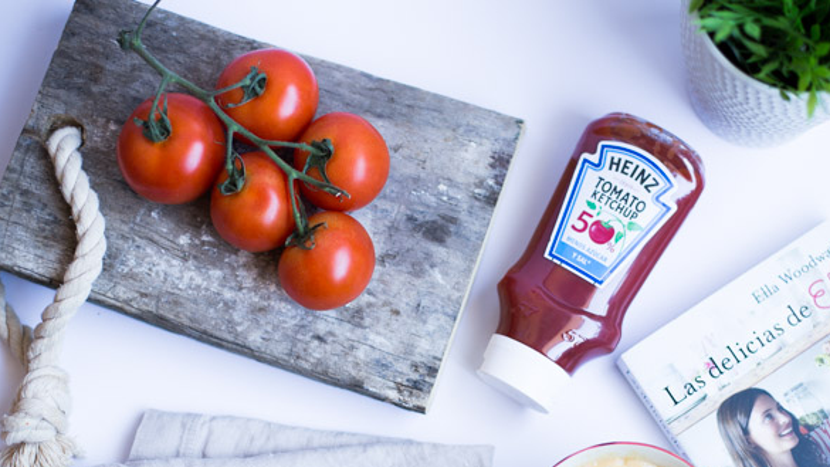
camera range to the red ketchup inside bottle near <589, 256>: 643 mm.
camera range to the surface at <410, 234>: 667 mm.
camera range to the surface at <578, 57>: 699 mm.
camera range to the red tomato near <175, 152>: 601 mm.
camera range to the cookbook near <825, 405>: 667 mm.
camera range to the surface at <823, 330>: 670 mm.
